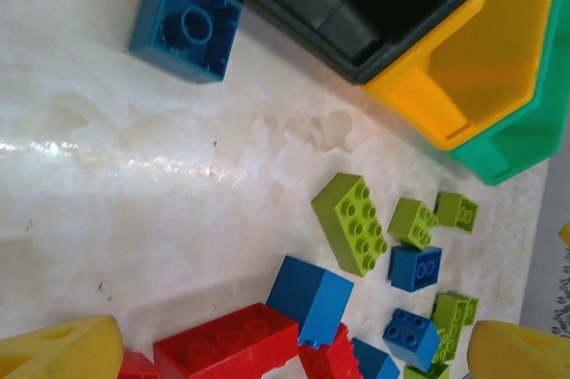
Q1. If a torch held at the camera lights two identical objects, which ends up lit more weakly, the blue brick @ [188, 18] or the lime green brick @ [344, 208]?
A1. The lime green brick

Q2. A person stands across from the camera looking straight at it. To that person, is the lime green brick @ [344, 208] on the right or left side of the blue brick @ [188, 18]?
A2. Left

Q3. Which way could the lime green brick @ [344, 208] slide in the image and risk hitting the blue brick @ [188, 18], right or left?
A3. Left

